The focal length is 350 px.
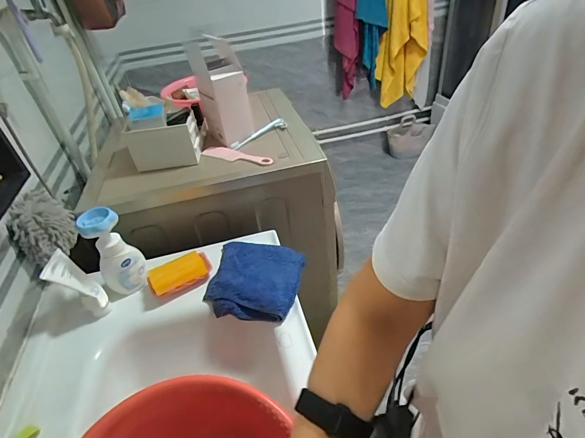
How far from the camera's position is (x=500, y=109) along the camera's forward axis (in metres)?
0.21

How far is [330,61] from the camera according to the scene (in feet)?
7.11

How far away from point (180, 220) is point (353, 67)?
1808 millimetres

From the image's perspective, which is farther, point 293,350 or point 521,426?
point 293,350

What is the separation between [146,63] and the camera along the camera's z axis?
1.74 meters

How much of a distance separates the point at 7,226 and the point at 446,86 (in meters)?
2.60

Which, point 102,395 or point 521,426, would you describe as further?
point 102,395

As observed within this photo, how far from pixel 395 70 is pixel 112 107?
5.687ft

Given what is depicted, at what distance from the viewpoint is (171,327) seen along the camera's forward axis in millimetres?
703

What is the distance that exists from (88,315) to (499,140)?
0.76m

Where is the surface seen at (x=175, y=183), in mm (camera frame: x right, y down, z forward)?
(-283, -85, 852)

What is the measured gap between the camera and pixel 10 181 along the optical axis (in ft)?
1.91

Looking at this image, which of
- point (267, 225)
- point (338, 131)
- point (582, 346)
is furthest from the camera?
point (338, 131)

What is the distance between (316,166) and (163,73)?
4.612ft

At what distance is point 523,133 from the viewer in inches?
7.88

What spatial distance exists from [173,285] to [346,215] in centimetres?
171.0

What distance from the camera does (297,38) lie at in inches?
80.45

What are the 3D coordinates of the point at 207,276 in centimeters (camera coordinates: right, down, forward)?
(-18.0, 12.1, 74.6)

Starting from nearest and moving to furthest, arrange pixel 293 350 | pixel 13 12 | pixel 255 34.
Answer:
pixel 293 350, pixel 13 12, pixel 255 34

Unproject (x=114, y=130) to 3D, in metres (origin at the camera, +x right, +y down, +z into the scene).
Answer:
(-0.643, -0.321, 1.274)

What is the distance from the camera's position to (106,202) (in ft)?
2.63

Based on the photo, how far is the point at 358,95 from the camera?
2431 millimetres

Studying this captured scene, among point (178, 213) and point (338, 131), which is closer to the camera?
point (178, 213)
